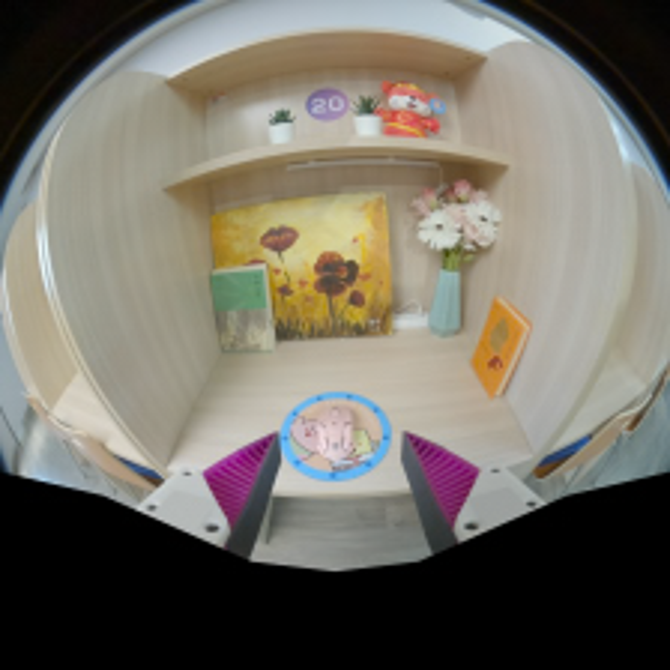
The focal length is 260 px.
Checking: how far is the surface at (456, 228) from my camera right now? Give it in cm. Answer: 52.3 centimeters.
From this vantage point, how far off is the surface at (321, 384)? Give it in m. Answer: 0.606 meters.
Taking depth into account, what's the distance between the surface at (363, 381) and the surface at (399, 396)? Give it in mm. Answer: 95 millimeters.
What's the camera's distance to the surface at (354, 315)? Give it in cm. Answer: 72.4 centimeters.
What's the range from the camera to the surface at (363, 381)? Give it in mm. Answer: 604 millimeters.
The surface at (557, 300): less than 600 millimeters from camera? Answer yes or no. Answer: Yes.
